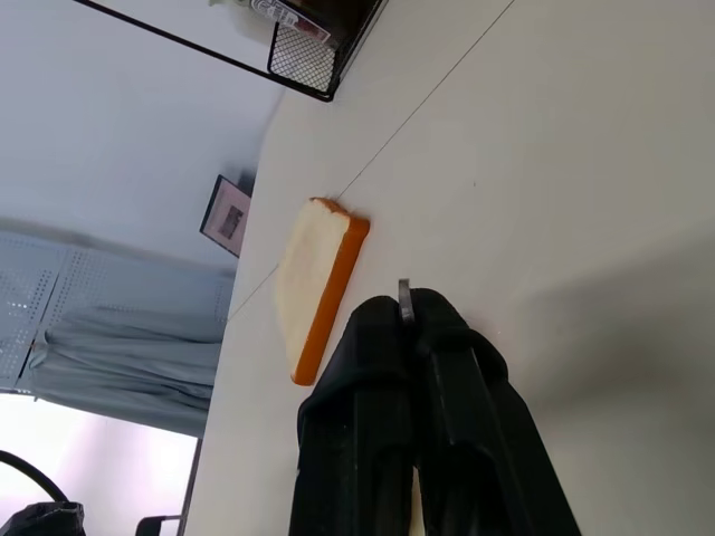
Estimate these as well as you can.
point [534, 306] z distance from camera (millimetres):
124
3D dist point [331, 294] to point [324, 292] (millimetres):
4
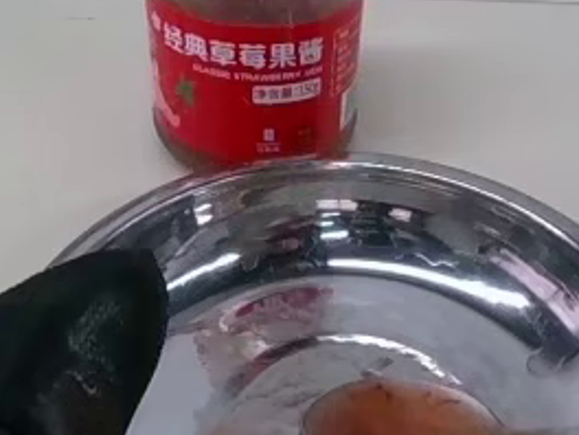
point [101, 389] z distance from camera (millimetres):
83
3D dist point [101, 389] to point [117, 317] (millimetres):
8
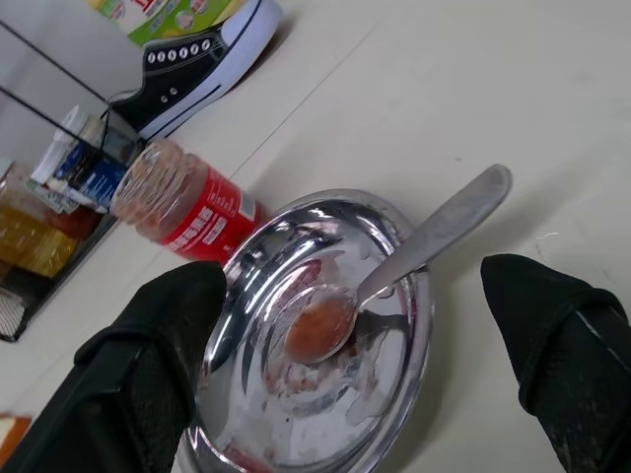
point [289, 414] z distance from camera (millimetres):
166
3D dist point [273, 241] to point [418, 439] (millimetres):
123
